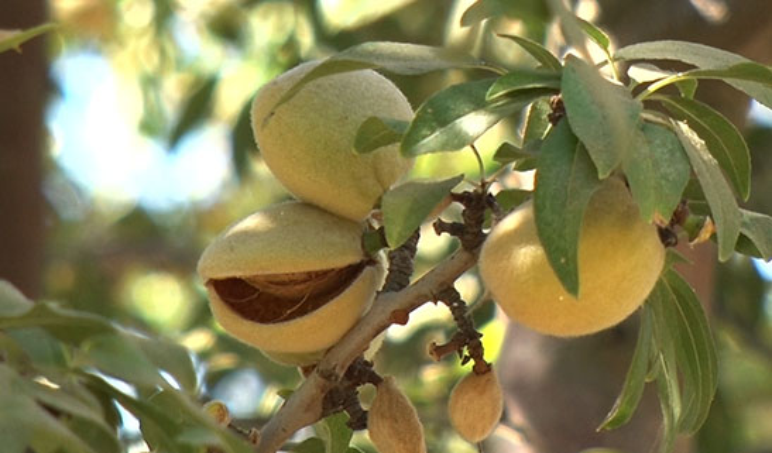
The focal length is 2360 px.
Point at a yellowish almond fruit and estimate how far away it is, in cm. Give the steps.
Position in the image: (290, 280)
Opposite edges: (206, 284), (383, 275)
Apparent size = √((383 − 206)² + (284 − 275)²) = 177 px
Real size ≈ 4.1 cm
Distance = focal length × real size ÷ apparent size = 2360 × 4.1 ÷ 177 = 54.7 cm
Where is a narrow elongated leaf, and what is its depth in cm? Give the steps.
Position in the image: (386, 61)
Opposite edges: (277, 102), (481, 61)
Apparent size = √((481 − 277)² + (102 − 61)²) = 208 px
Real size ≈ 4.7 cm
Distance = focal length × real size ÷ apparent size = 2360 × 4.7 ÷ 208 = 53.3 cm
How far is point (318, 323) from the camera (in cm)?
54.2
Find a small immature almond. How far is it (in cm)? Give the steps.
Position in the image: (476, 405)
Opposite edges: (469, 441), (489, 369)
Apparent size = √((489 − 469)² + (441 − 369)²) = 75 px
Real size ≈ 1.7 cm
Distance = focal length × real size ÷ apparent size = 2360 × 1.7 ÷ 75 = 53.5 cm
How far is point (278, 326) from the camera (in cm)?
54.8
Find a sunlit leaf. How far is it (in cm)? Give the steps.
Position in the image: (563, 201)
Opposite edges: (563, 122), (566, 290)
Apparent size = √((566 − 563)² + (290 − 122)²) = 168 px
Real size ≈ 3.5 cm
Distance = focal length × real size ÷ apparent size = 2360 × 3.5 ÷ 168 = 49.2 cm
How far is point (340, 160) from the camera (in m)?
0.555
